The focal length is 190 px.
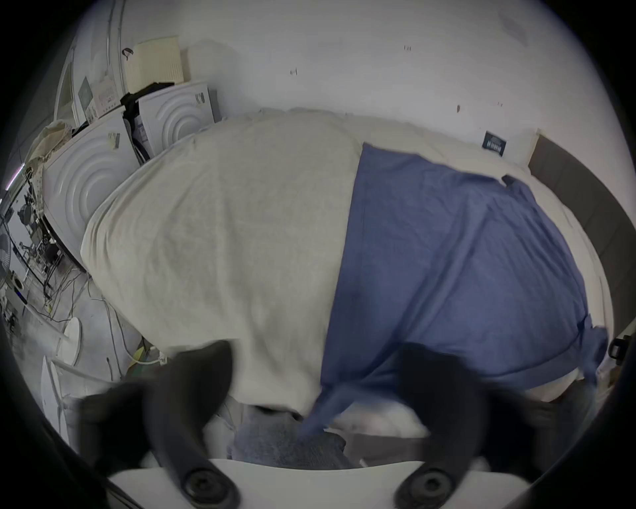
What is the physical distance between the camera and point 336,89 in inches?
31.55

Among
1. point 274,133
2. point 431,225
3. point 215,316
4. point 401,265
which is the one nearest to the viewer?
point 215,316

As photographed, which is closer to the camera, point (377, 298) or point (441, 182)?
point (377, 298)

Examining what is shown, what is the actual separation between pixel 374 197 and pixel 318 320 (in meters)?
0.196

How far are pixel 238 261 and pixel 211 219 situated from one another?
0.100m

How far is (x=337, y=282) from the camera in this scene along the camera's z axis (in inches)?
7.14

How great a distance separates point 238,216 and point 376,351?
23.3 cm

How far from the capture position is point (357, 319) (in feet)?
0.518

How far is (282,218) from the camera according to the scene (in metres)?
0.238

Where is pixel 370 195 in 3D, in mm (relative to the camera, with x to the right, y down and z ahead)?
(78, -91, 268)

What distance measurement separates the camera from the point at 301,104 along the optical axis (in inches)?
36.00

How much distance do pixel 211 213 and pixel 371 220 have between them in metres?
0.231

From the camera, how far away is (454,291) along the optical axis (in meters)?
0.170

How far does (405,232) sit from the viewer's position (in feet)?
0.732

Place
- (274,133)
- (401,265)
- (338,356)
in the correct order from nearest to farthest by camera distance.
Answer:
1. (338,356)
2. (401,265)
3. (274,133)

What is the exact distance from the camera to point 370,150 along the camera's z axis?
366 millimetres

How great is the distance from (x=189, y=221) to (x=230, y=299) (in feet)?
0.525

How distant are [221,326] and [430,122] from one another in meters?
1.273

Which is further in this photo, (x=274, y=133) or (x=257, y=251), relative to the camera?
(x=274, y=133)

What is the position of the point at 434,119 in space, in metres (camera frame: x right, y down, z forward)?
(0.662, -0.776, 0.760)

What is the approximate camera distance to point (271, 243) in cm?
21.2

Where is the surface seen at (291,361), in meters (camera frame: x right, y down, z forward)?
(-0.022, 0.089, 0.141)
